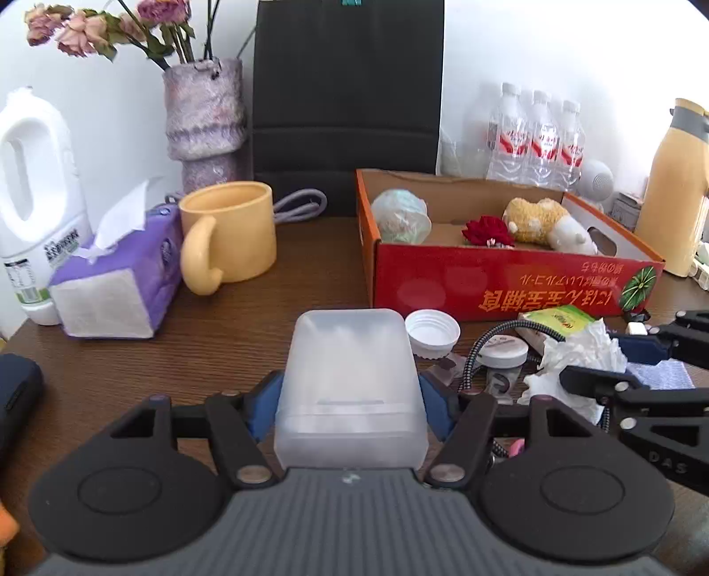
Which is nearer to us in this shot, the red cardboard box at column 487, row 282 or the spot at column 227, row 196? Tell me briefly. The red cardboard box at column 487, row 282, it seems.
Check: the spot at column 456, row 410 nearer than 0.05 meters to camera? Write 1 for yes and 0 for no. 0
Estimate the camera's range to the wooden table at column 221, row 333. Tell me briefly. That's 0.247 meters.
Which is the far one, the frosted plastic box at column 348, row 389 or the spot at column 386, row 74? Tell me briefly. Farther: the spot at column 386, row 74
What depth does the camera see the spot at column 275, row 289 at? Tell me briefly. About 0.302 meters from the camera.
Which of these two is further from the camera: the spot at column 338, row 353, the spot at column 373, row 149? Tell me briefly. the spot at column 373, row 149
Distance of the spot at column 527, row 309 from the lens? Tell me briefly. The depth is 0.261 meters.
